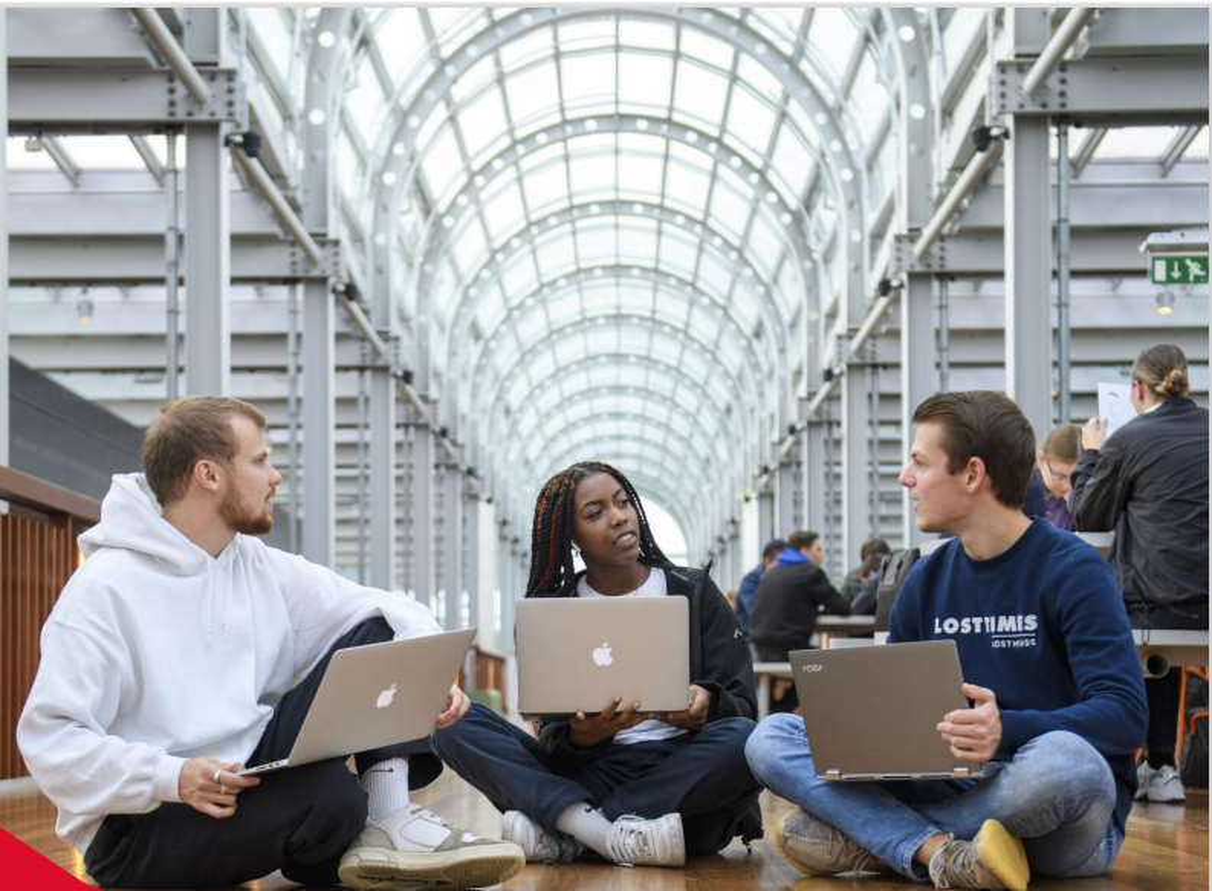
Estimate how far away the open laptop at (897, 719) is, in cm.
310.2
